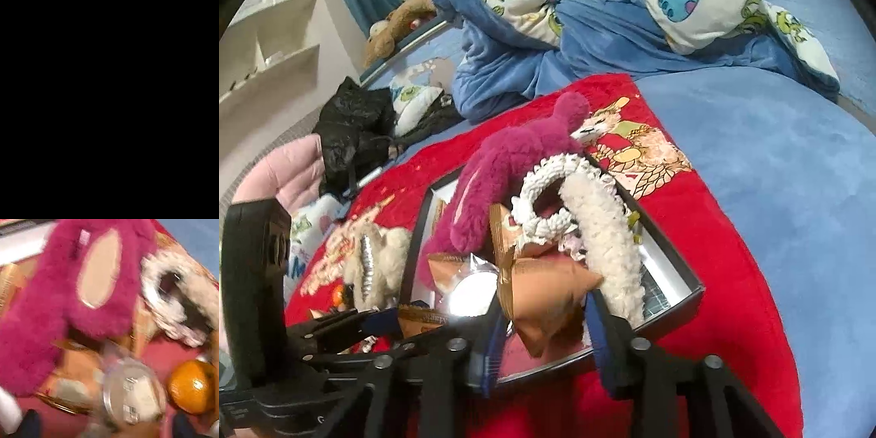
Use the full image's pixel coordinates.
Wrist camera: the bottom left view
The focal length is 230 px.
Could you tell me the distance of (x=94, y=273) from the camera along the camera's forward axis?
148 millimetres

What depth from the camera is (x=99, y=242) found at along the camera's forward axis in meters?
0.159

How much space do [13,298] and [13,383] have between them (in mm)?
63

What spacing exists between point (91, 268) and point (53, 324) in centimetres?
4.4

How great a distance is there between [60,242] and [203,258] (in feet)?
0.907

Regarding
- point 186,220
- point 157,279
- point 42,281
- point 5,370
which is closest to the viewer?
point 5,370

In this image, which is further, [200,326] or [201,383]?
[200,326]

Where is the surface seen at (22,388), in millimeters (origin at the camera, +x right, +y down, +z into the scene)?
(-57, 38, 140)

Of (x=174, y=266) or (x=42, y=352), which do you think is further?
(x=174, y=266)

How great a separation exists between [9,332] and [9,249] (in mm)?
157

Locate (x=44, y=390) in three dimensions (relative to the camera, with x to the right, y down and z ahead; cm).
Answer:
(-4.3, 4.1, 14.5)

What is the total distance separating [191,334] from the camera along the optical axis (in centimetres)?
19.3

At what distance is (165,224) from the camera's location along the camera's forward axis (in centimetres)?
42.1

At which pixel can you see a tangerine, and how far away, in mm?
(192, 392), 148 mm

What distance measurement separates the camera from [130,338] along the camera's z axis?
160 mm

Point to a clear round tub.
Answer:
(131, 392)

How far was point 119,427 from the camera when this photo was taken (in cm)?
12.7

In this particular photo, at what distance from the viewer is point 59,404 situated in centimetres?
14.3

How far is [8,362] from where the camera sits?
13.6cm
